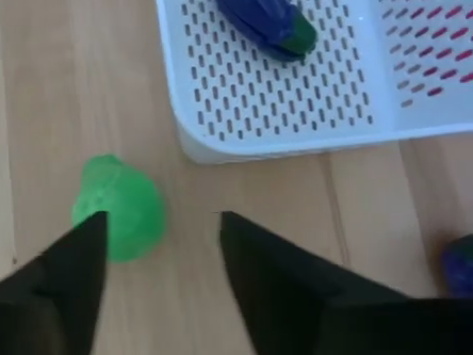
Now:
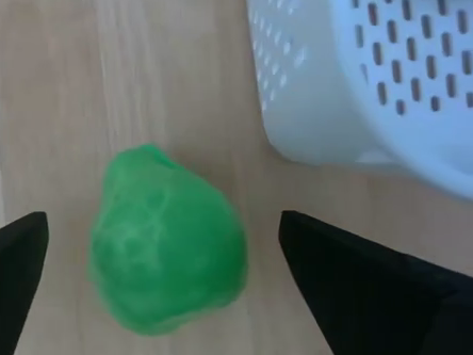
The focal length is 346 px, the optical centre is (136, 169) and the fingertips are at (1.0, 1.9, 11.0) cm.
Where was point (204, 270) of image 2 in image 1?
[140, 220]
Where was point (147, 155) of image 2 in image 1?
[106, 159]
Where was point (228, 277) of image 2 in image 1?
[155, 225]
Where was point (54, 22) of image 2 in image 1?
[48, 79]
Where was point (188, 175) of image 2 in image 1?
[130, 170]
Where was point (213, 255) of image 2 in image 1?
[143, 212]
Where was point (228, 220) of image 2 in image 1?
[154, 195]
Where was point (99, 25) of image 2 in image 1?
[76, 81]
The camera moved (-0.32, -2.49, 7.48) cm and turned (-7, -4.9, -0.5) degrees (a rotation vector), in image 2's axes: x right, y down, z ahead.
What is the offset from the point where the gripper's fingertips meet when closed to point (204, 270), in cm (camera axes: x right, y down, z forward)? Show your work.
Match in image 1: (140, 220)
Lens distortion: small
With the camera's turn undone = (140, 220) rotated by (7, 4.9, 0.5) degrees = (169, 178)
Shift in y = 178 − 270 = -92 px
Pixels from centre = 178 − 169 = 9 px
Depth = (focal length × move down − pixels from centre × move ahead) ÷ shift = (346 × (-2.49) − 9 × 7.48) ÷ (-92) = (-861.54 − 67.32) ÷ (-92) = -928.86 ÷ (-92) = 10.1 cm
Right of the camera = (x − centre x) × depth ÷ focal length = (204 − 136) × 10.1 ÷ 346 = 2.0 cm
Down from the camera = (y − centre y) × depth ÷ focal length = (270 − 169) × 10.1 ÷ 346 = 2.9 cm
Offset = (right, down, depth) − fingertips = (2.0, 2.9, 10.1) − (1.0, 1.9, 11.0) = (1.0, 1.0, -0.9) cm
Between the fingers? yes
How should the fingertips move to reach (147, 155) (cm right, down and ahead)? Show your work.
Match in image 1: (106, 159)
Lens distortion: small
With the camera's turn undone = (106, 159) rotated by (7, 4.9, 0.5) degrees = (136, 116)
Shift in y = 116 − 155 = -39 px
Pixels from centre = 116 − 169 = -53 px
Depth = (focal length × move down − pixels from centre × move ahead) ÷ shift = (346 × (-2.49) − (-53) × 7.48) ÷ (-39) = (-861.54 − (-396.44)) ÷ (-39) = -465.1 ÷ (-39) = 11.9 cm
Right of the camera = (x − centre x) × depth ÷ focal length = (147 − 136) × 11.9 ÷ 346 = 0.4 cm
Down from the camera = (y − centre y) × depth ÷ focal length = (155 − 169) × 11.9 ÷ 346 = -0.5 cm
Offset = (right, down, depth) − fingertips = (0.4, -0.5, 11.9) − (1.0, 1.9, 11.0) = (-0.6, -2.4, 0.9) cm
Between the fingers? no
